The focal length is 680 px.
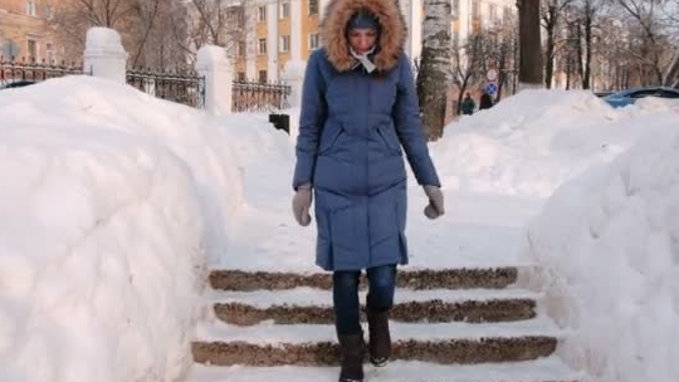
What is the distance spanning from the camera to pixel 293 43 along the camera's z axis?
59346mm

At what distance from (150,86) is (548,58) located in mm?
26442

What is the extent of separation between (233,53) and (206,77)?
3192cm

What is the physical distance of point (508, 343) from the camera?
3664 millimetres

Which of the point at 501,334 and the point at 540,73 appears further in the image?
the point at 540,73

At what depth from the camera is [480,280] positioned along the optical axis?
14.1 ft

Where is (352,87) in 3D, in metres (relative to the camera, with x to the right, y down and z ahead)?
(0.06, -0.48, 3.15)

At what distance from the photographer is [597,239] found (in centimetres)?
347

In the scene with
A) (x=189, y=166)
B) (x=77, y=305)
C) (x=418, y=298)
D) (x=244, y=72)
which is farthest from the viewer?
(x=244, y=72)

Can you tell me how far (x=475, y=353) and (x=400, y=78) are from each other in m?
1.54

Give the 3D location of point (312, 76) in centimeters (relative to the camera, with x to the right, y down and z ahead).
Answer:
(-13, -55, 323)

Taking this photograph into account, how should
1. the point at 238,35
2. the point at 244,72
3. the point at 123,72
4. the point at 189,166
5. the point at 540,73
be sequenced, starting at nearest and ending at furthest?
the point at 189,166
the point at 123,72
the point at 540,73
the point at 238,35
the point at 244,72

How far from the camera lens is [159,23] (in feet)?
109

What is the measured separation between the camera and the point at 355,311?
329 cm

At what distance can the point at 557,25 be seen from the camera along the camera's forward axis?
4010cm

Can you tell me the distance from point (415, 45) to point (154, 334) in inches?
1912

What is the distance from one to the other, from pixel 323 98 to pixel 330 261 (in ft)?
2.55

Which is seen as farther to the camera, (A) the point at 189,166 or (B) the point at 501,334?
(A) the point at 189,166

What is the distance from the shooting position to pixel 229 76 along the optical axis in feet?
48.7

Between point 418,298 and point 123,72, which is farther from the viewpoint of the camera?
point 123,72

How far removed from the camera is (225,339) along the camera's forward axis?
369cm

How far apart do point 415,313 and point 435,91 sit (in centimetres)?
700

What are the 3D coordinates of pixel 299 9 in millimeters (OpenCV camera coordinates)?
(-3428, -15745, 58801)
